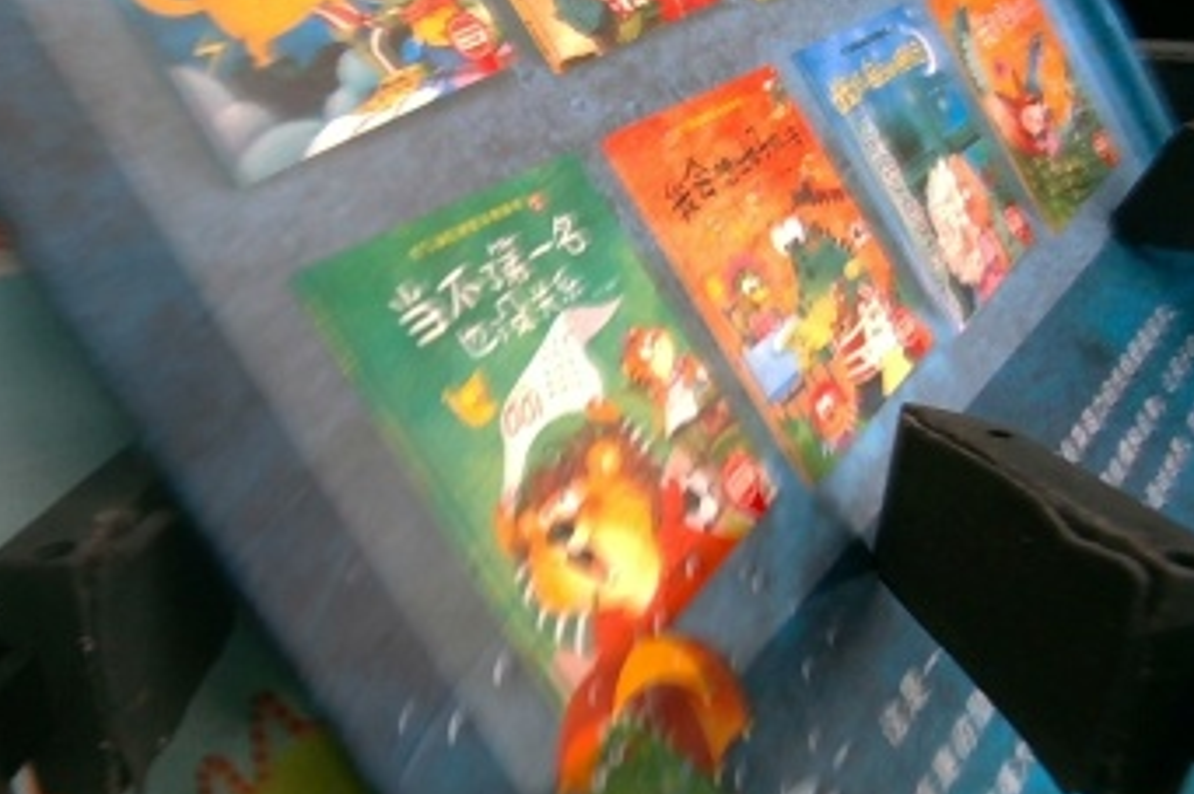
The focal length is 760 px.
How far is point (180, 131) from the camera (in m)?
0.071
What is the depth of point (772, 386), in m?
0.101
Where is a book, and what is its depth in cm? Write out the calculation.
Pixel: (544, 400)
Opposite edges: (443, 206), (724, 750)
Span in pixels = √((724 - 443)² + (750 - 206)²) = 612 px
Real span ≈ 7.1 cm
Depth = focal length · real span / span in pixels = 760 · 7.1 / 612 = 8.8 cm
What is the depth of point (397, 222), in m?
0.087
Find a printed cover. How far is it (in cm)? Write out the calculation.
Pixel: (821, 320)
Opposite edges: (682, 102), (875, 406)
Span in pixels = √((875 - 682)² + (406 - 102)²) = 360 px
Real span ≈ 5.3 cm
Depth = focal length · real span / span in pixels = 760 · 5.3 / 360 = 11.2 cm
